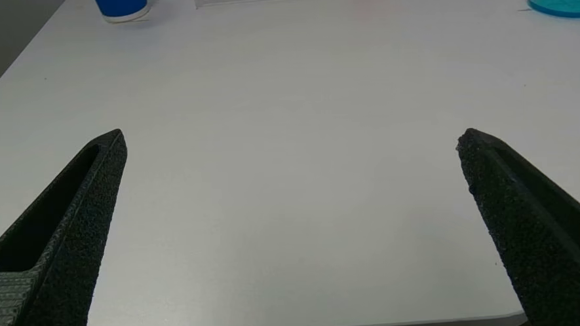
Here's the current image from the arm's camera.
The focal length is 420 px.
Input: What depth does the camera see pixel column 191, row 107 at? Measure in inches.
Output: 14.5 in
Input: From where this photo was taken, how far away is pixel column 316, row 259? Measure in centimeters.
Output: 25.3 cm
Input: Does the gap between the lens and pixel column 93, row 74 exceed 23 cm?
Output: yes
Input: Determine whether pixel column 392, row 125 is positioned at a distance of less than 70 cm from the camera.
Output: yes
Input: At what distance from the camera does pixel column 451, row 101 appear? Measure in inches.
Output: 13.9 in
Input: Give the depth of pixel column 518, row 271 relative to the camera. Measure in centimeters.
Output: 9.7 cm
